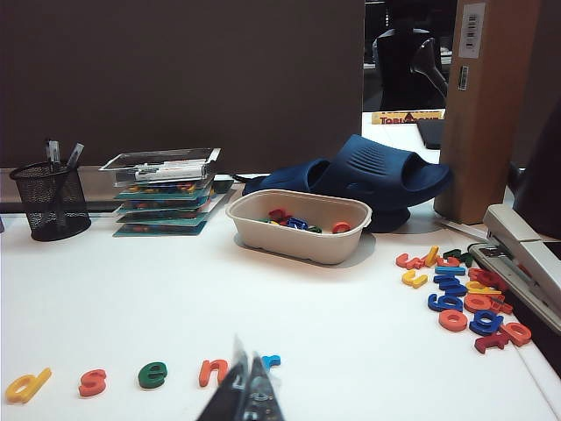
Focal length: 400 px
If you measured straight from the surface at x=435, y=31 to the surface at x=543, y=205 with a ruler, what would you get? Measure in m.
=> Roughly 2.826 m.
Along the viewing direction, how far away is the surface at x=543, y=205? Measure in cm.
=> Close to 52.4 cm.
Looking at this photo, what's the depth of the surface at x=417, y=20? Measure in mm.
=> 2829 mm from the camera.
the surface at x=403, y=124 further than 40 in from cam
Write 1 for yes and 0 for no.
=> 1
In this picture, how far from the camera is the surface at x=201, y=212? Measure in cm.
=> Approximately 61.1 cm.
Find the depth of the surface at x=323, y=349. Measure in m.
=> Maybe 0.352 m.
